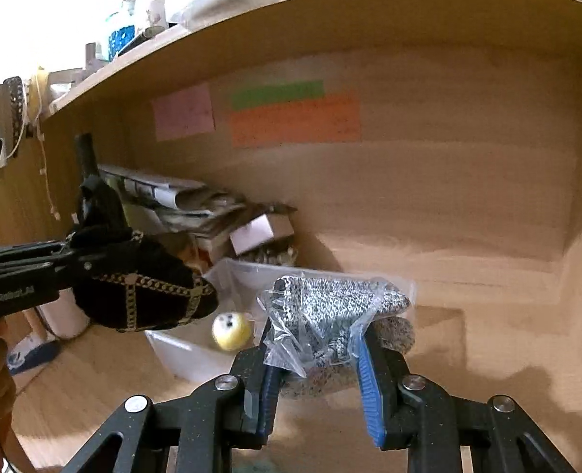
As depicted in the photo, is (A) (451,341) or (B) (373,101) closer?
(A) (451,341)

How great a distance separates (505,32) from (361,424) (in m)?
0.403

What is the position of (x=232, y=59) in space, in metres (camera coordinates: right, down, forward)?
(-0.078, -0.223, 0.327)

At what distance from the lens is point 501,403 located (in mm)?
57

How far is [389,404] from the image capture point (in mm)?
67

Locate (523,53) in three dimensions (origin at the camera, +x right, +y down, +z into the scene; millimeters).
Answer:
(278, -237, 232)

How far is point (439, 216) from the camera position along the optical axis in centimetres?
37.7

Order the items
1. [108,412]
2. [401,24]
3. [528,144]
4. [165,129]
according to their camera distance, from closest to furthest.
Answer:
[401,24] → [108,412] → [528,144] → [165,129]

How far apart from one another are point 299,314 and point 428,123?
327mm

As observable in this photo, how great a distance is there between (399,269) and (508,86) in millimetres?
313

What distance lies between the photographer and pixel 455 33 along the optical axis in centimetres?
22.0

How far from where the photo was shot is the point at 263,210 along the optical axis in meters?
0.438

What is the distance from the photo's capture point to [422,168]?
1.187ft

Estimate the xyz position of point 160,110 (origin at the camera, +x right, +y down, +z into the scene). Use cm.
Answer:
(-24.7, -23.6, 48.9)

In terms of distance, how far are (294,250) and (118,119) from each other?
452mm

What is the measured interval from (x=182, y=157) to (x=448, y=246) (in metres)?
0.472

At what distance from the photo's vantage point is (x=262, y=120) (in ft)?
1.397

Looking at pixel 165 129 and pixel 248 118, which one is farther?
pixel 165 129

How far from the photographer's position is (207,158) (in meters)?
0.493

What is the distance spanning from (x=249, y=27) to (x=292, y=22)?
0.036 metres

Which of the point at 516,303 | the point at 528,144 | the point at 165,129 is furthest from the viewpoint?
the point at 165,129

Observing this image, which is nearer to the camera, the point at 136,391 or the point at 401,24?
the point at 401,24

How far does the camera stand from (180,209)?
1.319ft
